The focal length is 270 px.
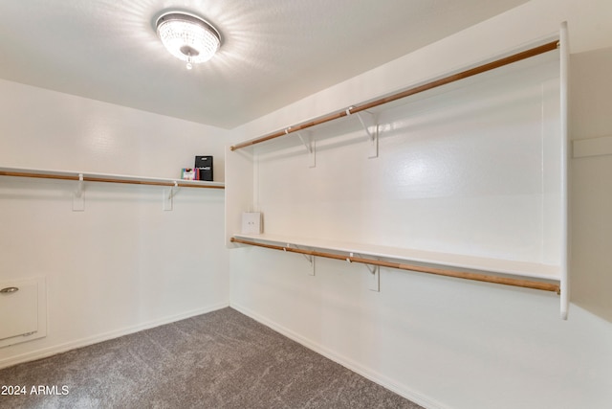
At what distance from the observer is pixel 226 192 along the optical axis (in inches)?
111

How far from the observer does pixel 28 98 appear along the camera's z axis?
7.42 ft

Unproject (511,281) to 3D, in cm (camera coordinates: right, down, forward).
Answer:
(95, 36, 123)

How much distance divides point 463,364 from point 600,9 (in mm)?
1897

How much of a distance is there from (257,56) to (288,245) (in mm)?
1481

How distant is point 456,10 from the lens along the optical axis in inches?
55.3

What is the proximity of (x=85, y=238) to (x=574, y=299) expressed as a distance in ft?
11.8

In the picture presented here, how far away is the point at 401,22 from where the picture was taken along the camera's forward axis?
1497mm

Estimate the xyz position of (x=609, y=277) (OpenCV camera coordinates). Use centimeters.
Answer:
(131, 31, 114)

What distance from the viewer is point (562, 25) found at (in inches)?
40.1

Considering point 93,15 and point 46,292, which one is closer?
point 93,15

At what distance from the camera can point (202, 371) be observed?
211 cm

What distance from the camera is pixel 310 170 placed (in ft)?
8.09

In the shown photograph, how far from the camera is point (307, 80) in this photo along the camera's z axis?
2172 millimetres

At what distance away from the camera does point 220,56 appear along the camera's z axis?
183cm

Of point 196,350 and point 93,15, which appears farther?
point 196,350

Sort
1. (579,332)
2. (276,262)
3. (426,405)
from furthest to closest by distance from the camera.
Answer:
(276,262) → (426,405) → (579,332)

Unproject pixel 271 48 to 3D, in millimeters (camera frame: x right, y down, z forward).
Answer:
(-228, -1019, 1732)

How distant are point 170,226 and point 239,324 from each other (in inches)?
53.1

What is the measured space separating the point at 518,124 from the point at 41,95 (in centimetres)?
359

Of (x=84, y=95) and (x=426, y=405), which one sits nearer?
(x=426, y=405)

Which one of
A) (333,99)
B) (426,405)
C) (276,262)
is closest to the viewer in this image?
(426,405)

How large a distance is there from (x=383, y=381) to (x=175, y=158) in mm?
2992
